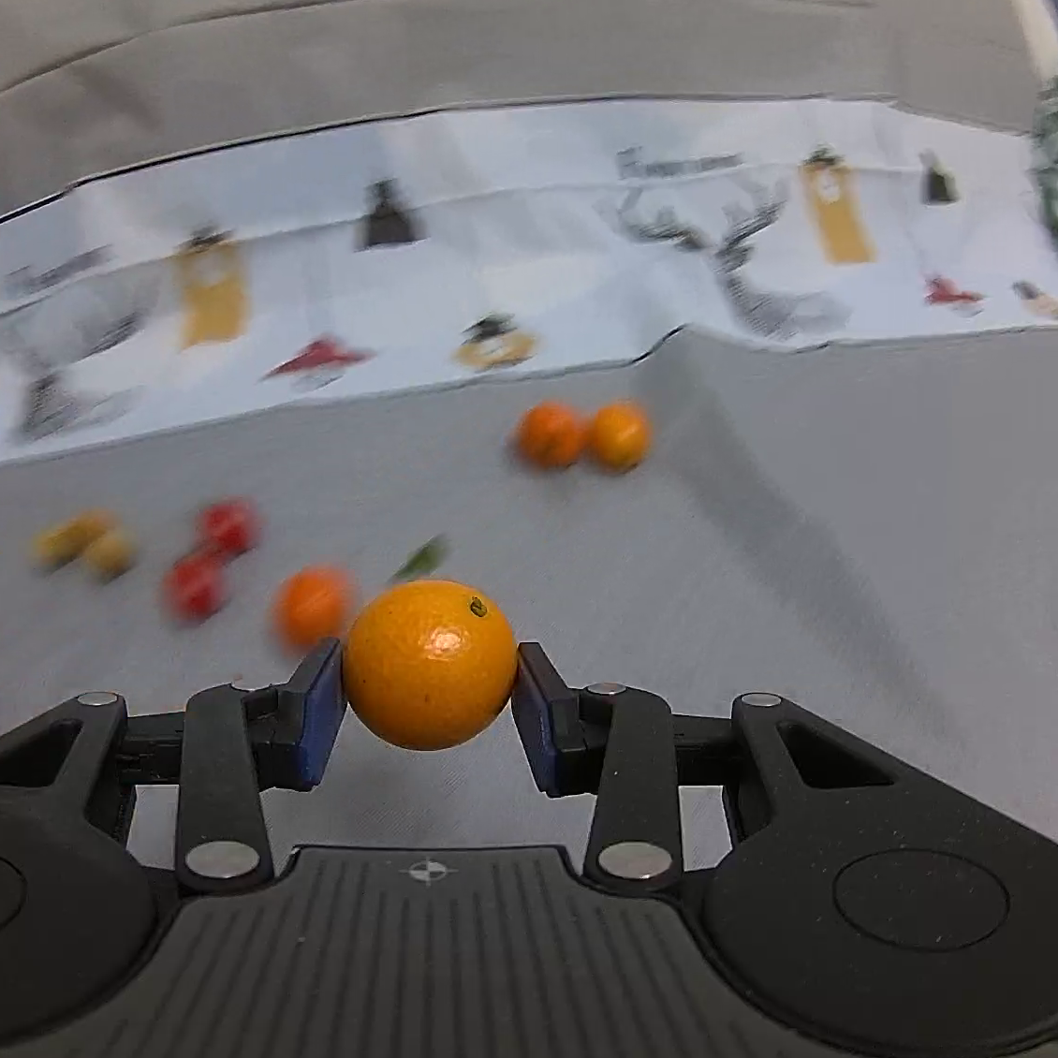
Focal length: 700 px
> Measure the width of the orange fruit @ (429, 657) from the image.
It measures about 3.3 cm.
> Work out how far the orange fruit @ (429, 657) is from the camera's viewpoint.
12.4 cm.
